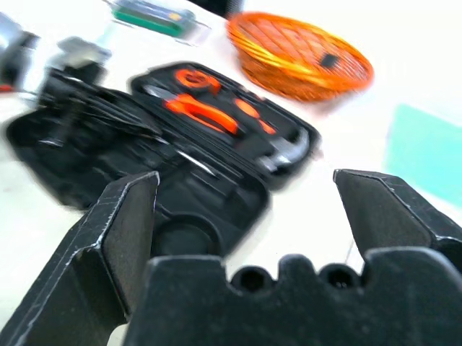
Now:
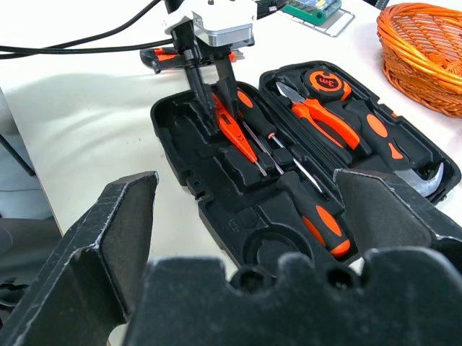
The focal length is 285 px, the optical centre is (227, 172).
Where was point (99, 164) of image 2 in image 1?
out of view
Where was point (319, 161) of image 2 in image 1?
[205, 148]
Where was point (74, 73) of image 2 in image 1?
out of view
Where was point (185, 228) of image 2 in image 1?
hidden
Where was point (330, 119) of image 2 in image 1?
[207, 110]
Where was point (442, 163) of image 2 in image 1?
[306, 131]
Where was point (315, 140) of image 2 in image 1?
[196, 131]
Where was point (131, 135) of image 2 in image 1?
out of view
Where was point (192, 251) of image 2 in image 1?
hidden
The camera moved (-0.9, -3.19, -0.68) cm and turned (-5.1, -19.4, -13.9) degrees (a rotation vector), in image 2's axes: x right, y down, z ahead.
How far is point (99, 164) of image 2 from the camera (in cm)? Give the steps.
Same point in image 1: out of view, so can't triangulate
Estimated depth ≈ 28.1 cm
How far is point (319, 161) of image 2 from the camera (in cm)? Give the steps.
Same point in image 1: (205, 148)
Lens distortion: small
Without the rotation = (205, 148) rotated by (5.1, 19.4, 13.9) degrees = (313, 128)
Shift in y = 128 − 161 = -33 px
Pixels from centre = 128 − 172 = -44 px
Depth = (focal length × move down − pixels from centre × move ahead) ÷ shift = (285 × (-3.19) − (-44) × (-0.68)) ÷ (-33) = (-909.15 − 29.92) ÷ (-33) = -939.07 ÷ (-33) = 28.5 cm
